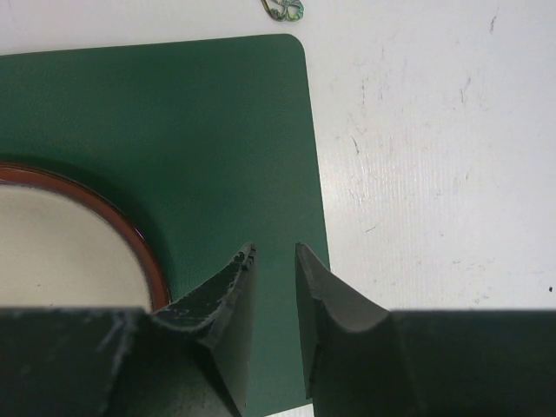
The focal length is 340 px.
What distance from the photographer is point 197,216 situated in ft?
0.80

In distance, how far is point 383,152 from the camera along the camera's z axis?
269 mm

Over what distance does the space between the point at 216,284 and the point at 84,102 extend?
0.619 feet

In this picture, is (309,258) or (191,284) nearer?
(309,258)

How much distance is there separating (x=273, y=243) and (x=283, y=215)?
23mm

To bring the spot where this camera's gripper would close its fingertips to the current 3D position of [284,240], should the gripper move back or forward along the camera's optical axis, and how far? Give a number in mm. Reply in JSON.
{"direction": "forward", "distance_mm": 112}

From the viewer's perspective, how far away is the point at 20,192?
211mm

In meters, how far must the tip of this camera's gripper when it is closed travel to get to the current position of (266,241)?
0.11

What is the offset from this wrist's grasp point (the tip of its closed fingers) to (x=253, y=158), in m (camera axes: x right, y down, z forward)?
(-0.018, -0.056, 0.098)

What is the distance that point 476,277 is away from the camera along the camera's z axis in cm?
30.6

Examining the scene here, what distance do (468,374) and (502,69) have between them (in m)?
0.33

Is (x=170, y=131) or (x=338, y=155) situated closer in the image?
(x=170, y=131)

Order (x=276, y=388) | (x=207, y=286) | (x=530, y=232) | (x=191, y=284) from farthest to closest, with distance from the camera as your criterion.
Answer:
(x=530, y=232) > (x=276, y=388) > (x=191, y=284) > (x=207, y=286)

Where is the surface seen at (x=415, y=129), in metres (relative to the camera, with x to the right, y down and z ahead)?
(0.110, -0.066, 0.272)

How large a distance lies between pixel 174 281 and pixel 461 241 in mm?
245

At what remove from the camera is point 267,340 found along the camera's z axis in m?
0.27

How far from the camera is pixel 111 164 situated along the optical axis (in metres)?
0.23

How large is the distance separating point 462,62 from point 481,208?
0.406 feet

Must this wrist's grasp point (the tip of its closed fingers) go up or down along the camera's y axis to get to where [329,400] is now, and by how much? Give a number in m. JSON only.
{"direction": "down", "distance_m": 0.024}

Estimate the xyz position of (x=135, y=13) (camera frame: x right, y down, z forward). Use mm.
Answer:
(-94, -130, 220)

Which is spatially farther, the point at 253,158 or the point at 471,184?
the point at 471,184

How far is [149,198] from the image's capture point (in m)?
0.24

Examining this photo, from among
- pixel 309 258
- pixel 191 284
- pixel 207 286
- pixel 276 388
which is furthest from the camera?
pixel 276 388

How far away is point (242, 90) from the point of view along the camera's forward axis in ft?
0.78

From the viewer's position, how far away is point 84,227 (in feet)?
0.73

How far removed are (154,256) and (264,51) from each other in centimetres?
16.3

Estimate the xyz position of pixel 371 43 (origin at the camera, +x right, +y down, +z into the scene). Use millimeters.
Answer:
(70, -126, 254)
